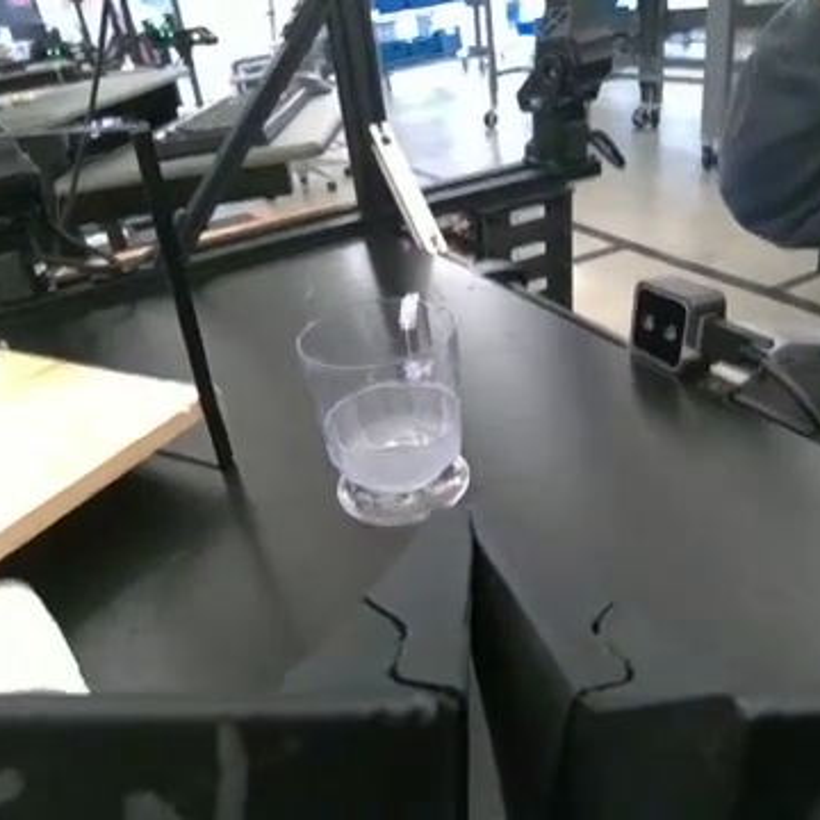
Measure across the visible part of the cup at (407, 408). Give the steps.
Physical size ≈ 6.3 cm
Edges: (321, 426), (458, 399)
Size in the image = √((458 − 321)² + (426 − 399)²) = 140 px
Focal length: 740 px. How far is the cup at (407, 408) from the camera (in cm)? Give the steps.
Distance from the camera = focal length × physical size / size in the image = 740 × 6.3 / 140 = 33.3 cm
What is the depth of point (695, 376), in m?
0.427
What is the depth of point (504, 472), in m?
0.378
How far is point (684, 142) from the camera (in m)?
4.512
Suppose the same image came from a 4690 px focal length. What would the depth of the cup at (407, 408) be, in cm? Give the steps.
Distance from the camera = focal length × physical size / size in the image = 4690 × 6.3 / 140 = 211.1 cm
